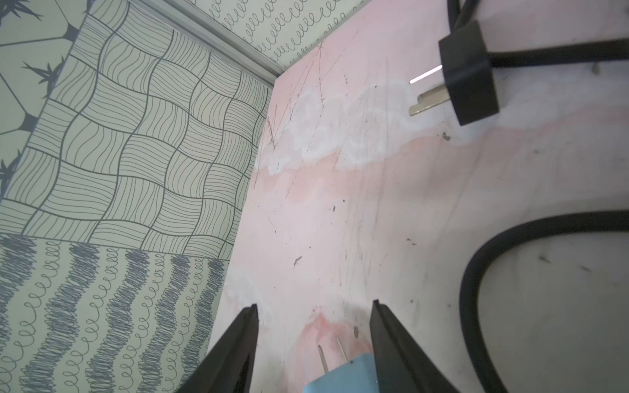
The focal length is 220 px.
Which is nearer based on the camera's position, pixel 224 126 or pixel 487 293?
pixel 487 293

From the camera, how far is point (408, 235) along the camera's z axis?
0.132 metres

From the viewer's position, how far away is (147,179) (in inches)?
12.73

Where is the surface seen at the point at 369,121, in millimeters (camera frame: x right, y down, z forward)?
(48, -54, 182)

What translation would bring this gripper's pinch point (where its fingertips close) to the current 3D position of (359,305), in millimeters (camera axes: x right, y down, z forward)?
(31, 20, 51)

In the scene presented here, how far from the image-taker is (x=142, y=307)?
32.0 centimetres

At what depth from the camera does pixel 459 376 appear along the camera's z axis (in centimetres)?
9.9

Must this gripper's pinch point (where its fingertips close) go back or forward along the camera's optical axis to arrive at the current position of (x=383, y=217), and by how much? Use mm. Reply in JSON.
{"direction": "forward", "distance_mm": 54}

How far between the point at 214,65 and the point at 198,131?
0.372ft

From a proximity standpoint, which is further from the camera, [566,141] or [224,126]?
[224,126]

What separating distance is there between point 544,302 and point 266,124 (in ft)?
1.187

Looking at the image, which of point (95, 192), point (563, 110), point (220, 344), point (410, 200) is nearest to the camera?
point (220, 344)

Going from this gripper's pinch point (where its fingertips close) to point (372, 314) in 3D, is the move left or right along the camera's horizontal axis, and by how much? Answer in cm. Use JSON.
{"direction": "right", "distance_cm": 2.4}

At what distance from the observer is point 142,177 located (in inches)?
12.60

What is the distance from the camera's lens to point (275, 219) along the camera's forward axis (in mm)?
265

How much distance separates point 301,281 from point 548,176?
6.79 inches

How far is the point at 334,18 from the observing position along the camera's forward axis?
0.980 feet

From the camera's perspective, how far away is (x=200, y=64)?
36.7 centimetres

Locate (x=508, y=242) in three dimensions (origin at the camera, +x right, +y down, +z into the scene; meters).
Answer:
(0.084, 0.020, 0.093)

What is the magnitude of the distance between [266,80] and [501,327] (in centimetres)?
44.3

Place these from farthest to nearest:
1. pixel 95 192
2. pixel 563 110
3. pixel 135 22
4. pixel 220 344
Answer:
pixel 135 22
pixel 95 192
pixel 563 110
pixel 220 344

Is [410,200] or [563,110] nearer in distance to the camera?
[563,110]

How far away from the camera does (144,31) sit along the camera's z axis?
0.322m

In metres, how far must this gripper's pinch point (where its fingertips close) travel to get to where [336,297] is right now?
0.073

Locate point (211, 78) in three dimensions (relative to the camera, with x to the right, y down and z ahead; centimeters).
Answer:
(-17.2, -18.3, 37.8)

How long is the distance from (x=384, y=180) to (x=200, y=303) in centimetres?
36.7

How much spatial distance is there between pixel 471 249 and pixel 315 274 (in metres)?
0.116
